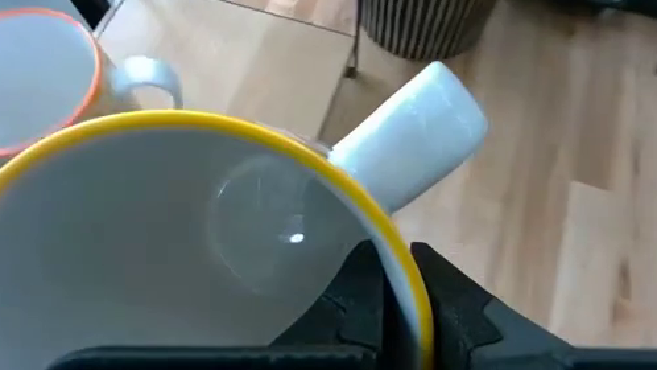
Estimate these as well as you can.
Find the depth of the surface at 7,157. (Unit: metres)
around 0.204 m
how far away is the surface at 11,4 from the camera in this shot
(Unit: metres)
around 1.492 m
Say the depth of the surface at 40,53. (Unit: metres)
around 0.237 m
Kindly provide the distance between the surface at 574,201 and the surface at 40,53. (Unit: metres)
around 0.382 m
